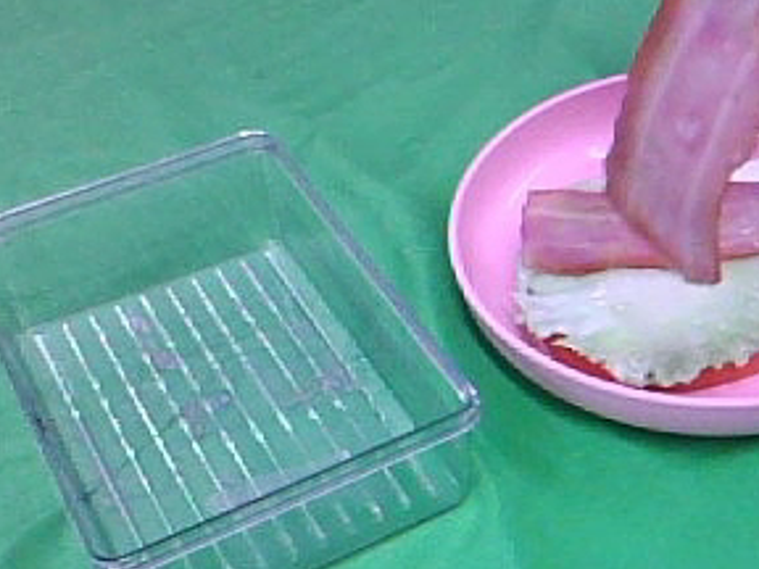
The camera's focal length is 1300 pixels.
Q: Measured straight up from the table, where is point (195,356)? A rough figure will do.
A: ~0 inches
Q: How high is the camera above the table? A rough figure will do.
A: ~14 inches
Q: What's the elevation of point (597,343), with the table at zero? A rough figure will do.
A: ~1 inch
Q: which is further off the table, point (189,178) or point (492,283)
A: point (189,178)
